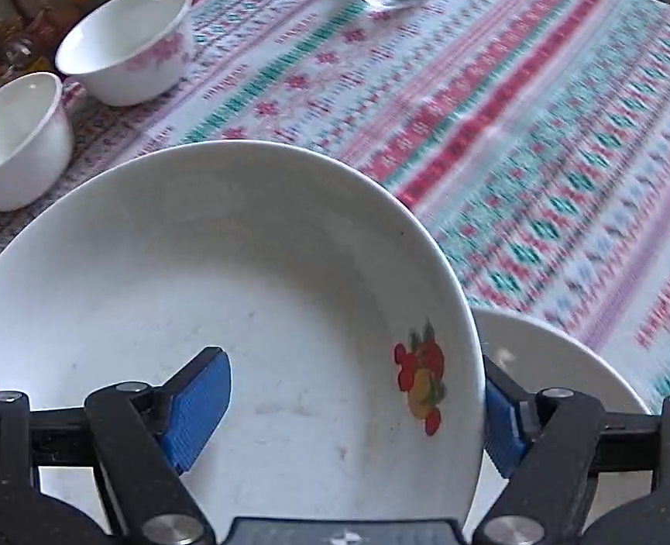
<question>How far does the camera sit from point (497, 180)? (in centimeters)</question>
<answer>28.7 centimeters, roughly.</answer>
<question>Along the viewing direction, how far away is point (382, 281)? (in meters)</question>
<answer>0.146 meters or so.</answer>
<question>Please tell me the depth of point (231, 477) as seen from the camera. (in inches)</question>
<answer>5.7 inches or so.</answer>
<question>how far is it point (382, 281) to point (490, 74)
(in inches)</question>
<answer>About 9.3 inches.</answer>
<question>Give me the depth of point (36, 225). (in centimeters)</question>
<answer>Around 17.0 centimeters.</answer>
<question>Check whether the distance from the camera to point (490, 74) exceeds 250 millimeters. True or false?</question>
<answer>True</answer>
